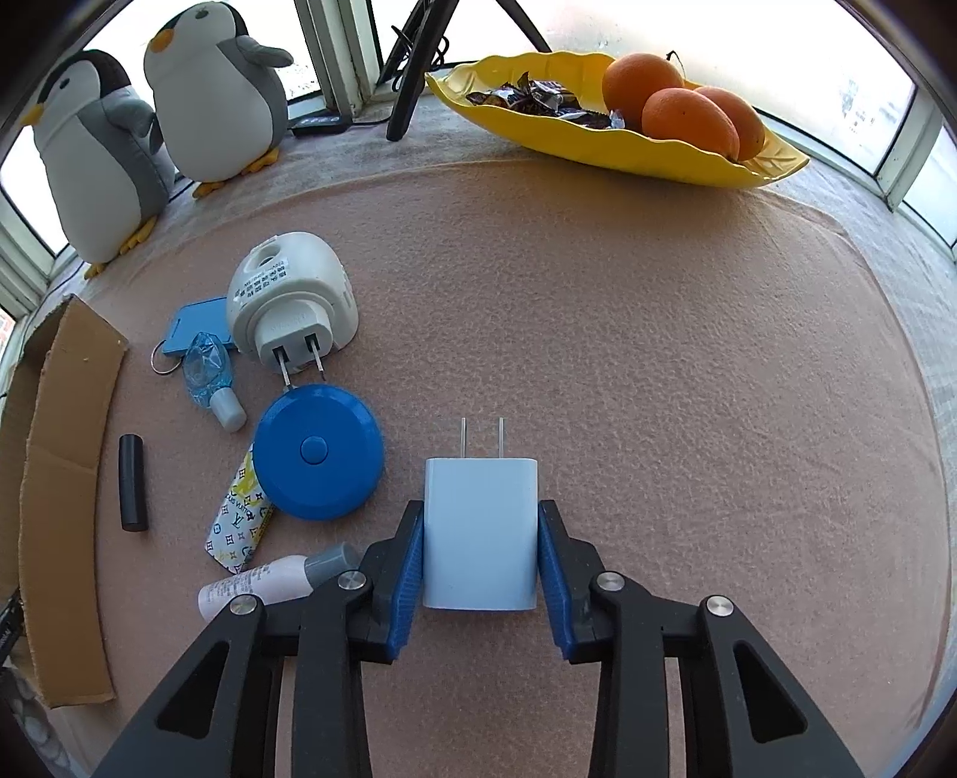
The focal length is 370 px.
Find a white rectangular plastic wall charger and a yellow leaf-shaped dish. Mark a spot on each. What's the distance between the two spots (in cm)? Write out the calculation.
White rectangular plastic wall charger: at (481, 532), depth ≈ 10.4 cm
Yellow leaf-shaped dish: at (610, 149), depth ≈ 14.9 cm
Offset across the image ≈ 18.8 cm
Depth offset = 14.9 - 10.4 = 4.5 cm
Straight-line distance = √(offset across the image² + depth offset²) = √(18.8² + 4.5²) = 19.3 cm
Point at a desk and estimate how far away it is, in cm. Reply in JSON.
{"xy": [658, 359], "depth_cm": 14.3}
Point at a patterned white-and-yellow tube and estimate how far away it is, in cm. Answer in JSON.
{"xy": [238, 522], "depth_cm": 11.7}
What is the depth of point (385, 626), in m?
0.066
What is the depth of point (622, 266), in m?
0.162
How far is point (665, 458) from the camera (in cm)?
12.8
